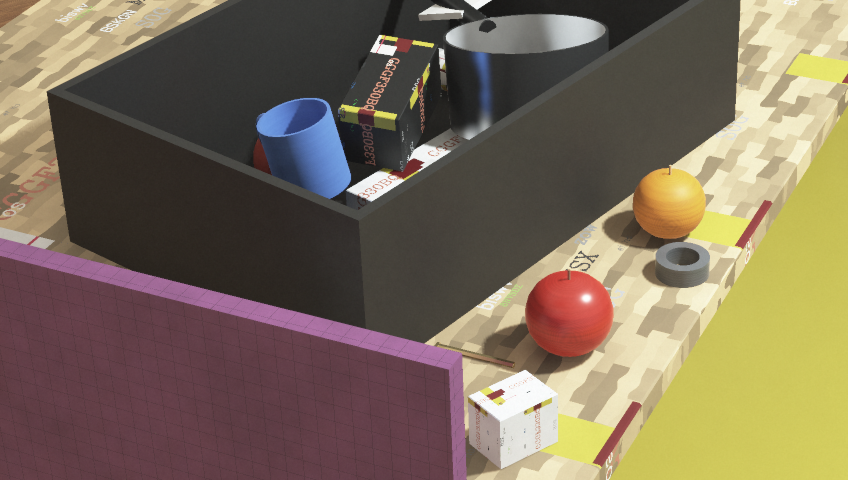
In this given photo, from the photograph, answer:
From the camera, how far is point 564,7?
2.25 meters

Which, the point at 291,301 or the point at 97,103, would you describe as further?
the point at 97,103

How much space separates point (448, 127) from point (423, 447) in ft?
2.88

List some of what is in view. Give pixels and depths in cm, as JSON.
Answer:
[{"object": "hex key", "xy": [478, 356], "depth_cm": 181.3}, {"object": "box", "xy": [390, 102], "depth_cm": 199.6}]

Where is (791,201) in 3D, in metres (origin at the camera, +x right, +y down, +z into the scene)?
(0.589, -0.062, 3.222)

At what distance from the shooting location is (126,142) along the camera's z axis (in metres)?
1.88

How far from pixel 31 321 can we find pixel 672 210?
71.4 cm

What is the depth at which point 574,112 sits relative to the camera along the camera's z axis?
1.92m

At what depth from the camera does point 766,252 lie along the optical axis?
3.10m

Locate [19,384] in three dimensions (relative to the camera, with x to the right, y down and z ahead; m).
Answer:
(-0.302, 0.108, 1.499)

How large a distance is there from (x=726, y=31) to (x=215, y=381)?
892 millimetres

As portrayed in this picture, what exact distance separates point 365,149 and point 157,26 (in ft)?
1.69

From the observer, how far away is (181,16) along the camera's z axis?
2.45 m

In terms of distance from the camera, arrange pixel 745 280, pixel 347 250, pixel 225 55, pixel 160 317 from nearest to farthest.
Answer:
pixel 160 317 < pixel 347 250 < pixel 225 55 < pixel 745 280

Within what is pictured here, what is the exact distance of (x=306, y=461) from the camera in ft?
4.60

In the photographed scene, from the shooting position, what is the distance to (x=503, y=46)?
2147 mm

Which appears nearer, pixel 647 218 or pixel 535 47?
pixel 647 218

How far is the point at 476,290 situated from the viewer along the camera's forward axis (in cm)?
188.1
